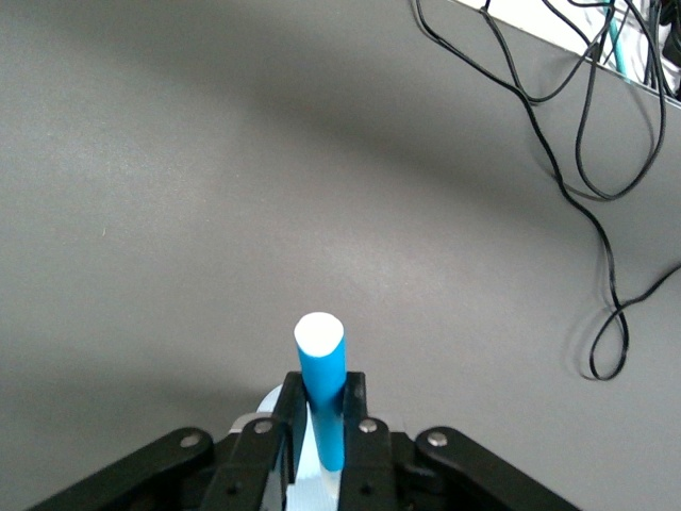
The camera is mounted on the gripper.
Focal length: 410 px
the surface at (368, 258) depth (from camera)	367 mm
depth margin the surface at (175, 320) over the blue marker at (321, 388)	195 mm
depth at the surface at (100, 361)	324 mm
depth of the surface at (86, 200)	337 mm
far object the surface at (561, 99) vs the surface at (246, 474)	the surface at (561, 99)
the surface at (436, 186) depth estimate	385 mm
